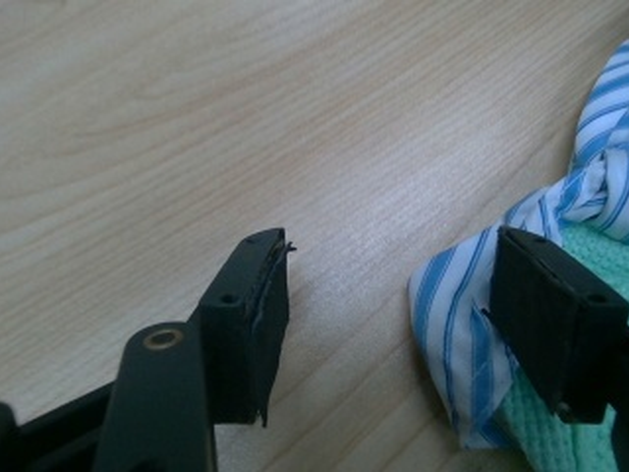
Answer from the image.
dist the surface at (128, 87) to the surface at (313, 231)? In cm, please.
7.9 centimetres.
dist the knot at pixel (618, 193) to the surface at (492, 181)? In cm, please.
3.5 centimetres.
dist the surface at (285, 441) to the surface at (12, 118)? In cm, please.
13.0 centimetres.
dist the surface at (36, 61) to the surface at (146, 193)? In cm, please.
6.4 centimetres.
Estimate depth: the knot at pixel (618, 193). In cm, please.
10.3 centimetres.
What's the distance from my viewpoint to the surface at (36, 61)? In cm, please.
14.8 centimetres.
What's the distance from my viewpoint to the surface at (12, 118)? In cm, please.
14.2 centimetres.
